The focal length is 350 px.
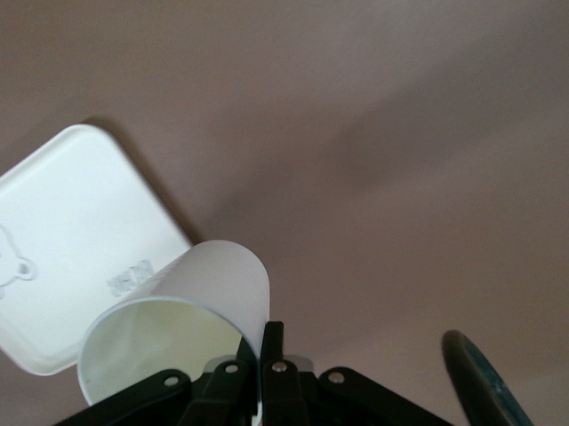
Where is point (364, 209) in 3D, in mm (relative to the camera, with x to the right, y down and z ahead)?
(76, -4, 336)

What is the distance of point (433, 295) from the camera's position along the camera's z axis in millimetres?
364

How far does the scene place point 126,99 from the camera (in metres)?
0.32

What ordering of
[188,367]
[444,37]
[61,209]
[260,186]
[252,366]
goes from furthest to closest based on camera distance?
[61,209], [260,186], [444,37], [188,367], [252,366]

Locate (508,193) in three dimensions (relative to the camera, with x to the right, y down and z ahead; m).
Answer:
(0.204, -0.019, 0.314)

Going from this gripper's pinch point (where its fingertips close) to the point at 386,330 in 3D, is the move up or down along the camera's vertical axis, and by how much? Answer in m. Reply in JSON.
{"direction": "down", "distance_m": 0.072}

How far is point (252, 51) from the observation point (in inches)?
11.49

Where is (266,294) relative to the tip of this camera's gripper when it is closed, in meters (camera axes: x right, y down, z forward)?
(0.000, -0.018, 0.018)

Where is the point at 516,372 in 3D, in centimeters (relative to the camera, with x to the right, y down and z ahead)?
(26.3, 18.1, 39.0)

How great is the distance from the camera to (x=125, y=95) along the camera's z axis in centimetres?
31.7

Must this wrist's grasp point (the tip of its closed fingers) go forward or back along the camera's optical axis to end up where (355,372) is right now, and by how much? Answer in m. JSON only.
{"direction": "back", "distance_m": 0.052}

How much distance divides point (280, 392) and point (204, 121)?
27.0 centimetres

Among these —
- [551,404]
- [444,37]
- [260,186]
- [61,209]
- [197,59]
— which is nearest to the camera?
[444,37]

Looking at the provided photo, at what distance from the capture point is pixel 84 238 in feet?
1.23

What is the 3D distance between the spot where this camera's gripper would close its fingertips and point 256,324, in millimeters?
28

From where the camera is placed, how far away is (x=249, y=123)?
1.036 ft

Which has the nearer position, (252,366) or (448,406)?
(252,366)

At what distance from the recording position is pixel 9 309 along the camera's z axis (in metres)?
0.43

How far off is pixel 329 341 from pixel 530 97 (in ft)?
1.03

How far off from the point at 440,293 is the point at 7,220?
1.567ft

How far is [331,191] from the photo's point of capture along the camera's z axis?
0.33 meters

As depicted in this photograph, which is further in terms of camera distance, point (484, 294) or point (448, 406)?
point (448, 406)

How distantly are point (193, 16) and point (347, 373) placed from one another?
0.30 meters

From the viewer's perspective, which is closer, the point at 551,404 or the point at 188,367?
the point at 188,367

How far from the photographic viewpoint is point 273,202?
1.125ft

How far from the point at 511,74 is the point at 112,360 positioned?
0.34m

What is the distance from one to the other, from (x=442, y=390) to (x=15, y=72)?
570mm
